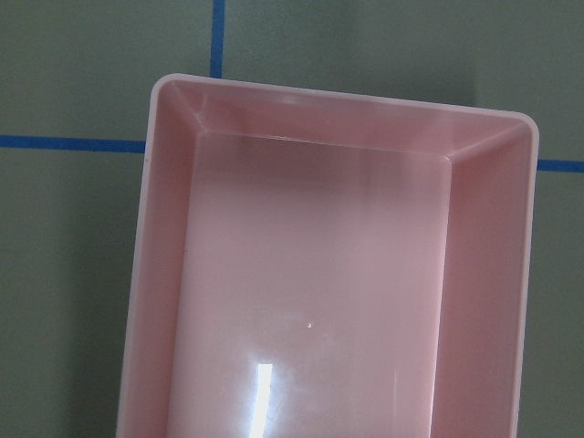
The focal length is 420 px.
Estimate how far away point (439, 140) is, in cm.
33.2
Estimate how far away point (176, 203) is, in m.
0.317
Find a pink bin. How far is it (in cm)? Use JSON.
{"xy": [160, 275], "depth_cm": 29.7}
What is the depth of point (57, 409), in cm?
34.4
